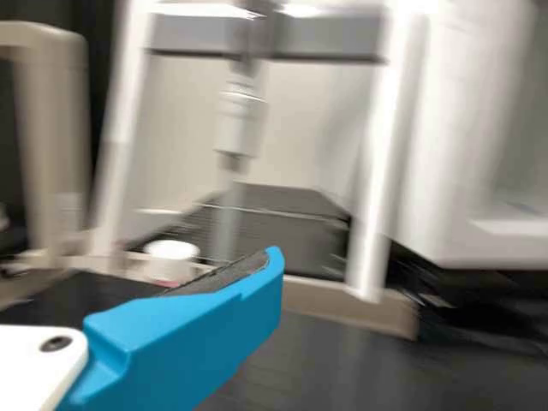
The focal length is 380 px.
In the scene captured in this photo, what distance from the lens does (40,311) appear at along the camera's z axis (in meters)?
0.309

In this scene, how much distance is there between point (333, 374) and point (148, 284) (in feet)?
0.635

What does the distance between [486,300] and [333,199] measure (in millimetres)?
252

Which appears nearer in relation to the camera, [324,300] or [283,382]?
[283,382]

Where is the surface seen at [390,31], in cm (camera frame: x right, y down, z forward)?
(10.3, -15.2, 34.0)

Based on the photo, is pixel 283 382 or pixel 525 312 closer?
pixel 283 382

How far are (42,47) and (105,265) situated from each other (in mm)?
218

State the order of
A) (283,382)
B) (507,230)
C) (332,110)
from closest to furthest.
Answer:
1. (283,382)
2. (507,230)
3. (332,110)

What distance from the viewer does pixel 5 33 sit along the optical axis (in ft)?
1.074

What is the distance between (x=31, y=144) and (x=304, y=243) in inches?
12.63

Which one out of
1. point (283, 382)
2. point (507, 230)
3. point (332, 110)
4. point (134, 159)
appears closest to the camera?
point (283, 382)

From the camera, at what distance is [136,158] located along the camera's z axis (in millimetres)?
430

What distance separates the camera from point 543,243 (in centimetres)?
31.7

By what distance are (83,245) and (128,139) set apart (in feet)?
0.398

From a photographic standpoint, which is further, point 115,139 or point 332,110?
point 332,110

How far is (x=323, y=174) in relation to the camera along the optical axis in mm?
636

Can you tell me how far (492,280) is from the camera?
344mm

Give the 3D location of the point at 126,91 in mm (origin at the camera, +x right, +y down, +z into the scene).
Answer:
(-154, -119, 404)

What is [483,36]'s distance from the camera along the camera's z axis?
281 mm

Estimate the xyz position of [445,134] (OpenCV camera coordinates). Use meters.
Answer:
(0.135, -0.055, 0.304)

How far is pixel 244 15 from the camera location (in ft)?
1.176

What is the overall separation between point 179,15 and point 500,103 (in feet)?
1.031

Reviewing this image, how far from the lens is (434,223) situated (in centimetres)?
31.5
